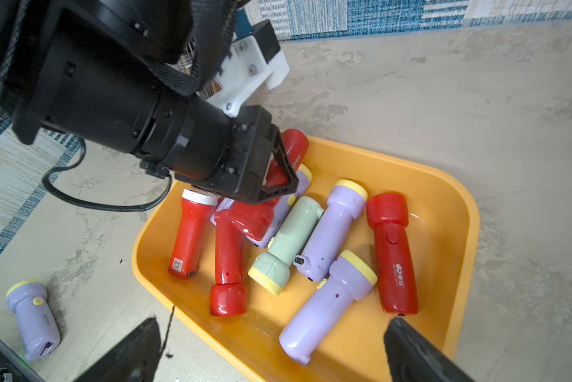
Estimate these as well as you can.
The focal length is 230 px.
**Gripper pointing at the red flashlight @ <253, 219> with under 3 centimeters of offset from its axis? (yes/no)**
No

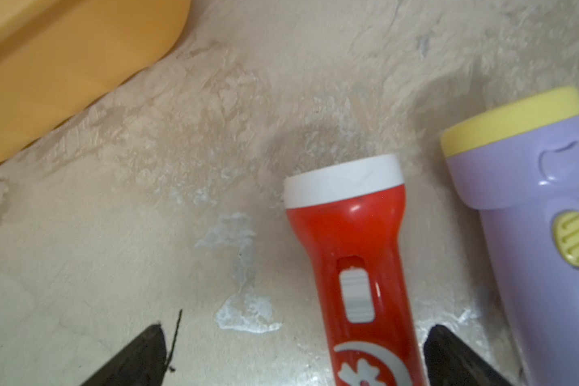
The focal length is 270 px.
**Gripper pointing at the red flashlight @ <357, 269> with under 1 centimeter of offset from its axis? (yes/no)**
No

